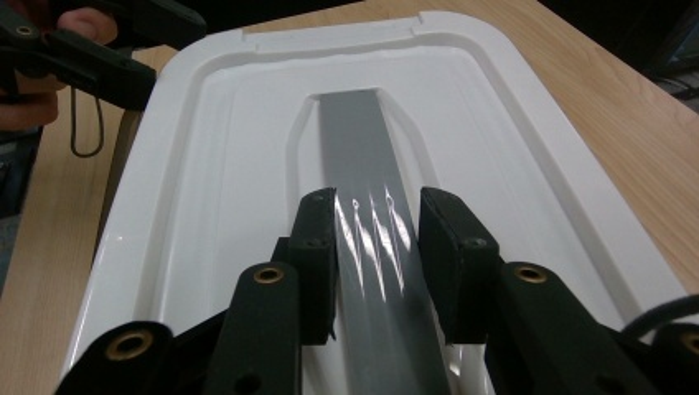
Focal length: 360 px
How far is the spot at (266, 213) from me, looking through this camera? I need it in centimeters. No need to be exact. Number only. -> 13
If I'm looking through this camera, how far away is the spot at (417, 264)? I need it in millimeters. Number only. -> 89
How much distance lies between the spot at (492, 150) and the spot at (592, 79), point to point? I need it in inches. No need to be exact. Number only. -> 13
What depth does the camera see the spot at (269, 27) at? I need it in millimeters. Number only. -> 460
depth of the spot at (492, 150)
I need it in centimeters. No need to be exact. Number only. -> 14
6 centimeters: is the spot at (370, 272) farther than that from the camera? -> Yes
